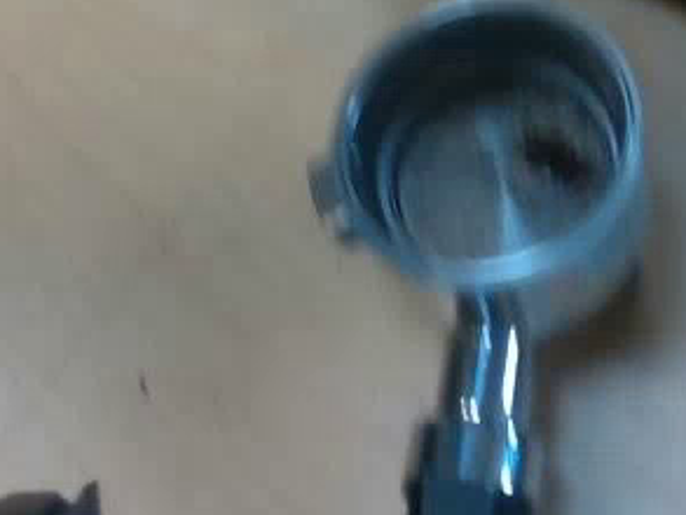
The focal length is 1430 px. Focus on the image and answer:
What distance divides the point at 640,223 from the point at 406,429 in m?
0.07

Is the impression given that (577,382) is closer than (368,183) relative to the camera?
No

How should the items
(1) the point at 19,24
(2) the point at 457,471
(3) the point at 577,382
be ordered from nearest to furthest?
(2) the point at 457,471, (3) the point at 577,382, (1) the point at 19,24

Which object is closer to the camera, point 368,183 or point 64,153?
point 368,183

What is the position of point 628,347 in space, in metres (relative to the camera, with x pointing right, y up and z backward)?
(0.063, -0.020, -0.311)

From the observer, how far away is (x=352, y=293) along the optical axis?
33.5cm

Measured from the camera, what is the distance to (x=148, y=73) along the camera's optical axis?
38.3cm

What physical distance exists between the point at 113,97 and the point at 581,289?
0.16 metres

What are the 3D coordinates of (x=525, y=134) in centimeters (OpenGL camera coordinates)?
(3.7, 2.5, -28.8)

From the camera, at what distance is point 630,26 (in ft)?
1.16

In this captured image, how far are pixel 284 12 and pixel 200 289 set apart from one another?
0.276 feet

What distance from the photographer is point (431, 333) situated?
0.32 metres

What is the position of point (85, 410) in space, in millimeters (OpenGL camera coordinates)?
(-60, -36, -336)

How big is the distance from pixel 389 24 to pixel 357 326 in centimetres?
8.8

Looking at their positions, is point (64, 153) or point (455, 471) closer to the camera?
point (455, 471)

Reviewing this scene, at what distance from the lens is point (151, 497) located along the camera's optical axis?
32.1 centimetres

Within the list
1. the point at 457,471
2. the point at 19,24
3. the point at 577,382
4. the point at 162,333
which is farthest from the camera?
the point at 19,24

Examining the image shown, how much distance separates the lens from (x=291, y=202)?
0.35 meters

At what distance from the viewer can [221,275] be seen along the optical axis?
0.35m

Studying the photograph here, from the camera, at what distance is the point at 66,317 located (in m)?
0.35

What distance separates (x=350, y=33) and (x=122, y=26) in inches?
2.56

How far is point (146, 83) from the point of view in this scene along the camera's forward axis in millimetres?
382

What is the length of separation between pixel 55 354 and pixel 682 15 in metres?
0.17
